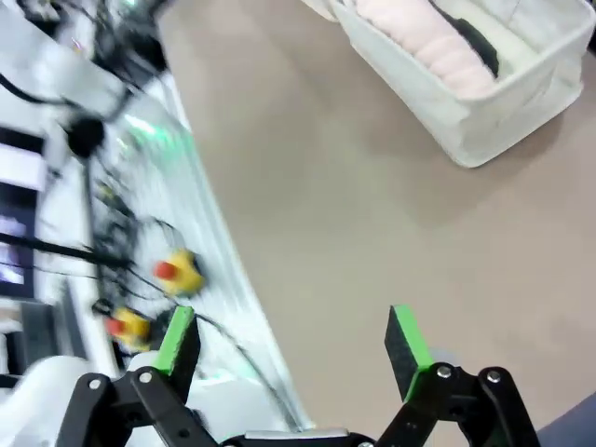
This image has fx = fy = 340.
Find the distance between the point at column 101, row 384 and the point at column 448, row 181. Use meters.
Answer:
0.378 m.
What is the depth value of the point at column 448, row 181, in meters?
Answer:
0.363 m.
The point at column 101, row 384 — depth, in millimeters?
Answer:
82 mm.
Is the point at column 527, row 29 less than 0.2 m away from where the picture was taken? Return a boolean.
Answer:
False
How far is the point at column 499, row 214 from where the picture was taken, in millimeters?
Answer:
326 mm.
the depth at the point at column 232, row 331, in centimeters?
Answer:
62.7 cm.
